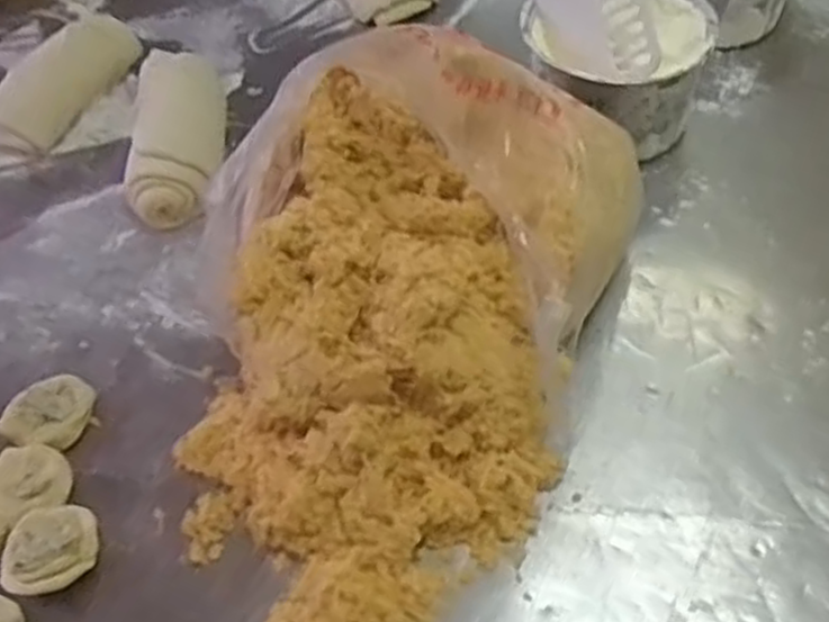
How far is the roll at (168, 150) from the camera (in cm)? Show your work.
Edge pixels: (189, 52), (164, 229)
True span ≈ 14.6 cm
Span in pixels = √((189 - 164)² + (229 - 52)²) = 179 px
Focal length ≈ 870 px
Depth = focal length × true span / span in pixels = 870 × 14.6 / 179 = 71.0 cm
